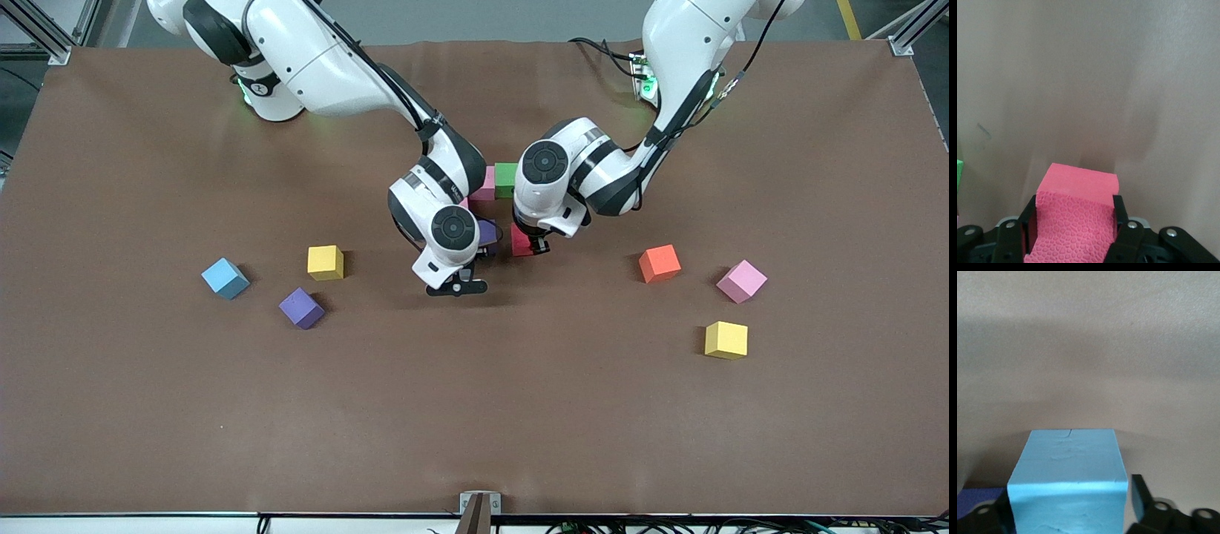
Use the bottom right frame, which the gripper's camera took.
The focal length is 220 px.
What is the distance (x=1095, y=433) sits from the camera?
0.507ft

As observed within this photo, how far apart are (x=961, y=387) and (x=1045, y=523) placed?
0.103 meters

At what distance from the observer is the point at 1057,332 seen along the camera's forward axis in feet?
0.444

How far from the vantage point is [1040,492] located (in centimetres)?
10.8

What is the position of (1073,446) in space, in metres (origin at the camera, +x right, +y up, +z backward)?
(-0.009, -0.028, -0.138)

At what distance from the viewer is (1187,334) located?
0.456ft

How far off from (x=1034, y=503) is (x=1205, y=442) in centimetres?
13.5

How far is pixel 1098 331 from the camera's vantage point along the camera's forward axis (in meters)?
0.136

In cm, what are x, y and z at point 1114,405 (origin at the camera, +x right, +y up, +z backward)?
(1.9, -0.2, -15.4)

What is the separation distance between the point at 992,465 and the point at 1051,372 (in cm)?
8.8

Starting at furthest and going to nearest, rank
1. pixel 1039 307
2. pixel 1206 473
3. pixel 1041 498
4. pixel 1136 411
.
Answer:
pixel 1206 473 > pixel 1136 411 > pixel 1039 307 > pixel 1041 498

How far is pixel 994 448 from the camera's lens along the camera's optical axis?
6.35 inches

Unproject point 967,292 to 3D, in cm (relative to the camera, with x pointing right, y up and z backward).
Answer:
(-7.1, 6.5, -12.7)

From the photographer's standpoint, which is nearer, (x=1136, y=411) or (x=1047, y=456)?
(x=1047, y=456)

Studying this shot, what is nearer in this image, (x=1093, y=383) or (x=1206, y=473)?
(x=1093, y=383)

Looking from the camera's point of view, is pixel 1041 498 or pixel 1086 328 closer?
pixel 1041 498

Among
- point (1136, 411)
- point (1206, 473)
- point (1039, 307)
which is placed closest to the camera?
point (1039, 307)

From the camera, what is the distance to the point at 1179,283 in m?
0.128

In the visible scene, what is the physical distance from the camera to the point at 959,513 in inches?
5.76

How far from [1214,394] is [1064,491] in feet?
0.408

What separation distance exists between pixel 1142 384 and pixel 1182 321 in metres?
0.047

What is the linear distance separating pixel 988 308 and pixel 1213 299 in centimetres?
13.9

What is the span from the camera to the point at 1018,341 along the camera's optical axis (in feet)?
0.448
